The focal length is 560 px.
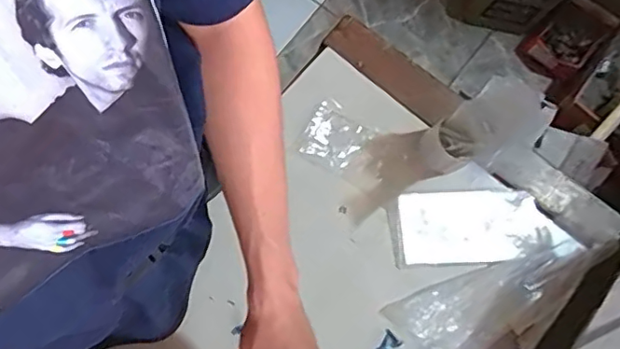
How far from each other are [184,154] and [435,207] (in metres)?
0.459

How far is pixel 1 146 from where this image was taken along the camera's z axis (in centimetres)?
21.3

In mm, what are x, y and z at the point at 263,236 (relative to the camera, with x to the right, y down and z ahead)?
(-39, 49, 444)

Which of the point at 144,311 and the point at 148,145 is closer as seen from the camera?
the point at 148,145

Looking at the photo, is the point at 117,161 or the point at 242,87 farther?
the point at 242,87

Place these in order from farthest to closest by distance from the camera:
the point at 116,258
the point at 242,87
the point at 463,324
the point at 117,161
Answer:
the point at 463,324 > the point at 242,87 > the point at 116,258 > the point at 117,161

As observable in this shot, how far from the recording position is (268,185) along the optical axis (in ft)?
1.419

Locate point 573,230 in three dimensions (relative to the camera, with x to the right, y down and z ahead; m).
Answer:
(0.291, 0.066, 0.728)

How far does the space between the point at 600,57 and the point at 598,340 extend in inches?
48.84

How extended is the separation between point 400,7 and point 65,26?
5.196 feet

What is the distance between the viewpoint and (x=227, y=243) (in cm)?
64.3

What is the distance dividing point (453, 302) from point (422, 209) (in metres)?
0.109

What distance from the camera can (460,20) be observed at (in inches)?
66.23

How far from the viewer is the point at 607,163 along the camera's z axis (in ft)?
5.169

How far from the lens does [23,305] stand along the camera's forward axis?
11.64 inches

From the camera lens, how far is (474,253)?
2.250ft

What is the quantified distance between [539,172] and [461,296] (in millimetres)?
185

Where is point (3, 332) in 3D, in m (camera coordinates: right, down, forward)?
(-0.180, 0.093, 0.297)

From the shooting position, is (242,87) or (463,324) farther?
(463,324)

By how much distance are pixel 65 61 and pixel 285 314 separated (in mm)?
313

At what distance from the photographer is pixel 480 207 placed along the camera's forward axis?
27.44 inches

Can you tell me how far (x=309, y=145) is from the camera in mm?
694

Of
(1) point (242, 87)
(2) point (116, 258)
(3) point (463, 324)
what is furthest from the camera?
(3) point (463, 324)
